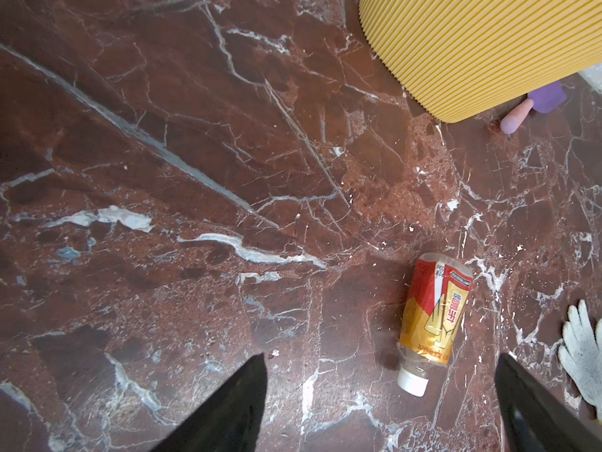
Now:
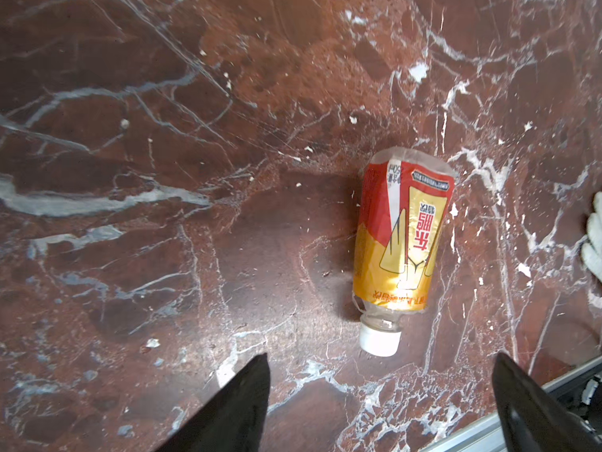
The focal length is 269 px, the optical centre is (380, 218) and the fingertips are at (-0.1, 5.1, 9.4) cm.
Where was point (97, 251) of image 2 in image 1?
[266, 286]
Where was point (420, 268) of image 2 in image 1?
[448, 334]
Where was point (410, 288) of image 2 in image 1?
[441, 346]
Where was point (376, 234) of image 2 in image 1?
[424, 306]
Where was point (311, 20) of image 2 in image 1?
[398, 170]
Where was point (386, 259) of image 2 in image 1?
[429, 323]
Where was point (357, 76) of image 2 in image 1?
[417, 203]
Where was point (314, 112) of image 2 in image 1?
[390, 222]
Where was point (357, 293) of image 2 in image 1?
[403, 344]
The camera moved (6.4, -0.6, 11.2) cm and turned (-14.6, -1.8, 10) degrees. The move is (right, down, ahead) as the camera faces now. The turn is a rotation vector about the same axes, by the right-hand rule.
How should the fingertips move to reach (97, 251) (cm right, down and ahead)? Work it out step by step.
Same point in image 1: (266, 286)
Lens distortion: small
With the camera's turn undone = (266, 286) rotated by (14.6, 1.8, -10) degrees = (287, 233)
Shift in x = 287 − 97 = 190 px
Pixels from centre = 287 − 380 = -93 px
Depth = (focal length × move right − pixels from centre × move ahead) ÷ shift = (269 × 6.4 − (-93) × 11.2) ÷ 190 = (1721.6 − (-1041.6)) ÷ 190 = 2763.2 ÷ 190 = 14.5 cm
Right of the camera = (x − centre x) × depth ÷ focal length = (97 − 380) × 14.5 ÷ 269 = -15.3 cm
Down from the camera = (y − centre y) × depth ÷ focal length = (251 − 218) × 14.5 ÷ 269 = 1.8 cm
From the fingertips = (right, down, depth) − fingertips = (-15.3, 1.8, 14.5) − (-0.1, 5.1, 9.4) = (-15.2, -3.3, 5.1) cm
Between the fingers? no
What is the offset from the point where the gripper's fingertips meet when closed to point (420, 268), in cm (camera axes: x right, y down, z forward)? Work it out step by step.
Same point in image 1: (448, 334)
Lens distortion: small
With the camera's turn undone = (448, 334) rotated by (14.6, 1.8, -10) degrees = (465, 247)
Shift in x = 465 − 420 = 45 px
Pixels from centre = 465 − 380 = 85 px
Depth = (focal length × move right − pixels from centre × move ahead) ÷ shift = (269 × 6.4 − 85 × 11.2) ÷ 45 = (1721.6 − 952) ÷ 45 = 769.6 ÷ 45 = 17.1 cm
Right of the camera ≈ 2.5 cm
Down from the camera ≈ 3.0 cm
From the fingertips = (right, down, depth) − fingertips = (2.5, 3.0, 17.1) − (-0.1, 5.1, 9.4) = (2.6, -2.1, 7.7) cm
Between the fingers? no
